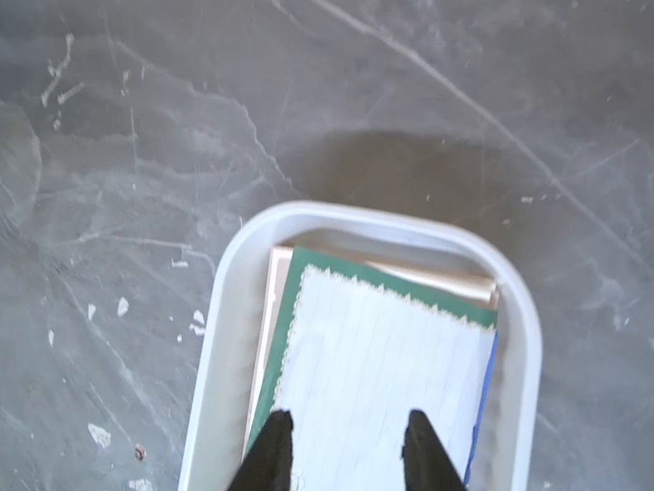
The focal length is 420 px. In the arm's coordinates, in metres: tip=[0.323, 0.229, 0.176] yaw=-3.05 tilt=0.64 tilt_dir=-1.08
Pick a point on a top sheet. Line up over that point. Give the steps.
Top sheet: pixel (381, 369)
Where the gripper would land: (405, 334)
Gap right in the image ≈ -0.013 m
Gap up in the image ≈ -0.017 m
Image right, in the arm's axes = (cos(yaw), sin(yaw)) = (cos(-3.05), sin(-3.05)) = (-0.996, -0.091)
Image up, in the arm's axes = (-sin(yaw), cos(yaw)) = (0.091, -0.996)
Move = gap right × image right + gap up × image up = -0.013 × (-0.996, -0.091) + (-0.017) × (0.091, -0.996) = (0.011, 0.018) m
New position = tip + move = (0.323, 0.229) + (0.011, 0.018) = (0.334, 0.247) m
Length of the move = √(0.011² + 0.018²) = 0.021 m
Lined up already (within 0.02 m)? 0.021 ≥ 0.02, so no
